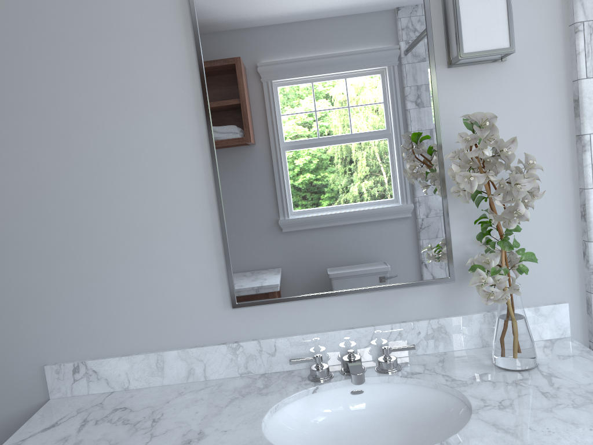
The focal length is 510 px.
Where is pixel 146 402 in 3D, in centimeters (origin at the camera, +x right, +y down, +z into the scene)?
(-44, 53, 152)

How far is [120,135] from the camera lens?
5.12 feet

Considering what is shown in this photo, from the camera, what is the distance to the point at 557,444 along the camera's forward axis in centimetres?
106

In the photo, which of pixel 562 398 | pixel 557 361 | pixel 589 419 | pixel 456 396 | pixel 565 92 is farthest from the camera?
pixel 565 92

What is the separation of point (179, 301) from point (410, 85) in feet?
3.17

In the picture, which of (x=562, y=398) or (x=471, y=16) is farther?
(x=471, y=16)

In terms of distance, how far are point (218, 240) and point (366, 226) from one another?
458 millimetres

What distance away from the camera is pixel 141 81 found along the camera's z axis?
1.54 m

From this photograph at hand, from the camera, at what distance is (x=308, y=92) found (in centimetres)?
152

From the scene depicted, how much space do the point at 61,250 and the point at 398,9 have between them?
1251 mm

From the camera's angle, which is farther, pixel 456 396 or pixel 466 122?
pixel 456 396

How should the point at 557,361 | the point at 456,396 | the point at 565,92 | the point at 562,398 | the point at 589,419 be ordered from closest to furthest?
the point at 589,419 < the point at 562,398 < the point at 456,396 < the point at 557,361 < the point at 565,92

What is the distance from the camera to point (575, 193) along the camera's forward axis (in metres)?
1.58

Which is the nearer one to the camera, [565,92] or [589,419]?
[589,419]

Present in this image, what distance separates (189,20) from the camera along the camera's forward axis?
152 cm

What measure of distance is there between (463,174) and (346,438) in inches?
31.1

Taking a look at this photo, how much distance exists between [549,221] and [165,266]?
3.94ft

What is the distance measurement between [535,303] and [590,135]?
0.54 meters

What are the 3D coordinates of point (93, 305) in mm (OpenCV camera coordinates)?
(-639, 262, 1617)

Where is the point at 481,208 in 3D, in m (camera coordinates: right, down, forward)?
(0.57, -0.04, 1.59)

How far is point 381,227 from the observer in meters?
1.57

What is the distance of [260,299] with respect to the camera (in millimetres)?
1588

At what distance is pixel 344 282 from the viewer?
158cm
